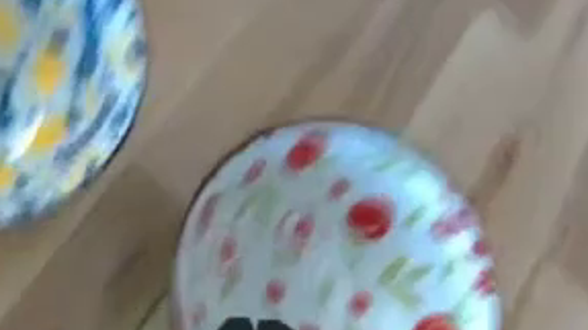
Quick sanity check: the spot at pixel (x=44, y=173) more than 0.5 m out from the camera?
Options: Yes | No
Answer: No
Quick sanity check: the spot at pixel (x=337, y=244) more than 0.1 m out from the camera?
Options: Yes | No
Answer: Yes
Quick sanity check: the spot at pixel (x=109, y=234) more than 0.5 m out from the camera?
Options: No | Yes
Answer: No
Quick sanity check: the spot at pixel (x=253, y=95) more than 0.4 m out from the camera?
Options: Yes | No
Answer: No
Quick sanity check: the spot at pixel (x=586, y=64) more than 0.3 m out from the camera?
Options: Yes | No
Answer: Yes
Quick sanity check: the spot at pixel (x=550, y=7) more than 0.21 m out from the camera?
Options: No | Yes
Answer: Yes
